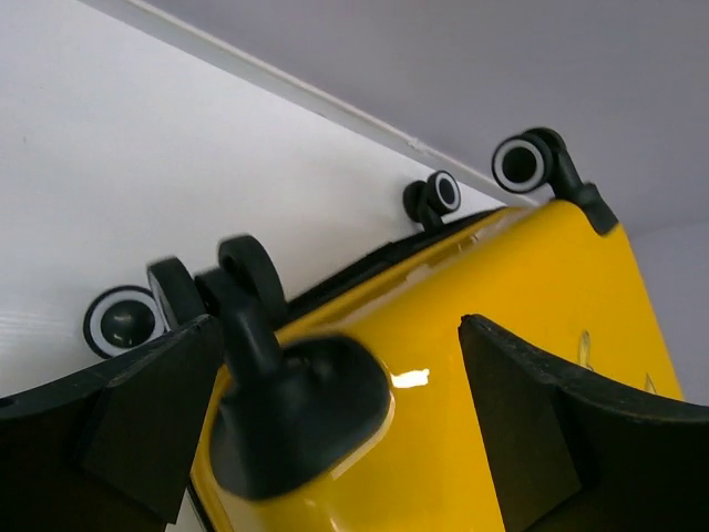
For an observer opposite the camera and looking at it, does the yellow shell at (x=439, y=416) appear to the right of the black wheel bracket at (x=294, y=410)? no
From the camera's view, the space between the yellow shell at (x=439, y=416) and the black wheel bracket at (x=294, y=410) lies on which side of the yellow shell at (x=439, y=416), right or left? left
